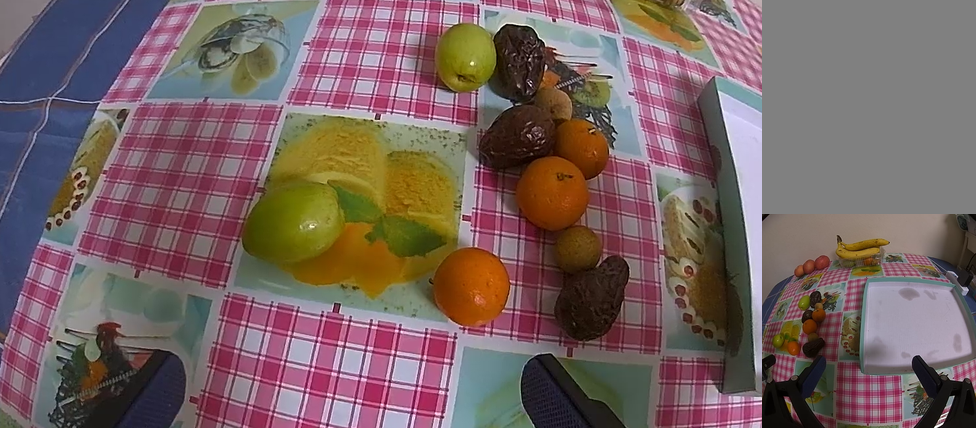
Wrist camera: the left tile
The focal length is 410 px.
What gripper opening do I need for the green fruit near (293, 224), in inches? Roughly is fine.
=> I'd put it at 2 in.
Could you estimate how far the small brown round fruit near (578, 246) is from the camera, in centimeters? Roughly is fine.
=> It's 18 cm away.
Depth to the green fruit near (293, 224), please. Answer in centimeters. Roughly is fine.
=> Maybe 18 cm.
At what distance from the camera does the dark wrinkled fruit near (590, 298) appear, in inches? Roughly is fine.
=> Around 6 in.
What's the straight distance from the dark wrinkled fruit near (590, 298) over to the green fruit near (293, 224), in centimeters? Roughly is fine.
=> The distance is about 14 cm.
